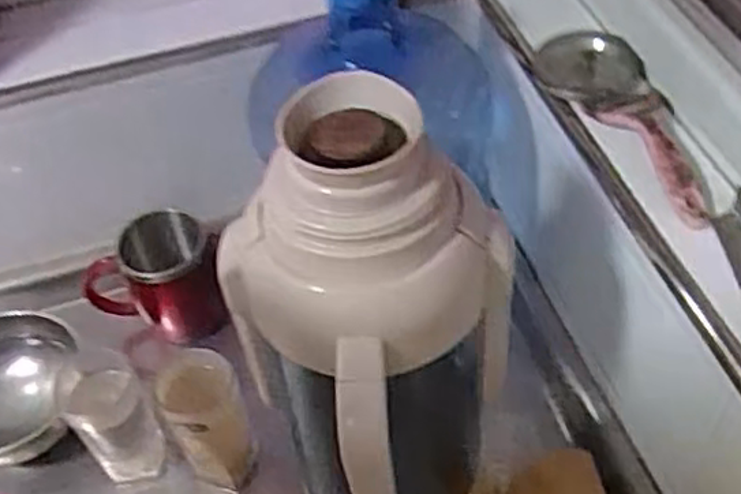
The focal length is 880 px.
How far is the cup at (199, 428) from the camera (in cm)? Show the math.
Opposite edges: (188, 348), (231, 492)
Physical span ≈ 12.8 cm
Span in pixels = √((231 − 188)² + (492 − 348)²) = 150 px
Distance from the camera = focal length × physical span / span in pixels = 880 × 12.8 / 150 = 75.1 cm
